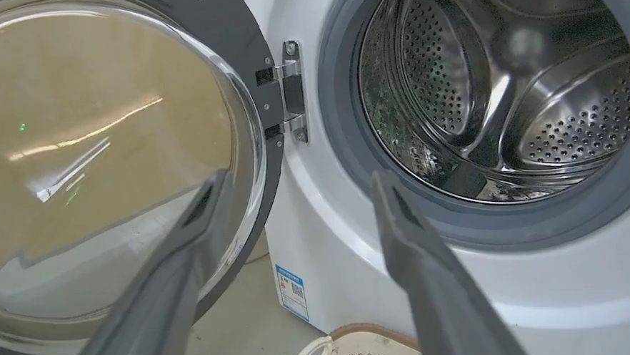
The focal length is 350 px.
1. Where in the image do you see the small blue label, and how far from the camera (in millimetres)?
(x=291, y=292), 693 millimeters
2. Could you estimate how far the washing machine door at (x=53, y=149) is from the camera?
Close to 314 millimeters.
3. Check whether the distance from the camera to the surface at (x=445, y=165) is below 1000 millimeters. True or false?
true
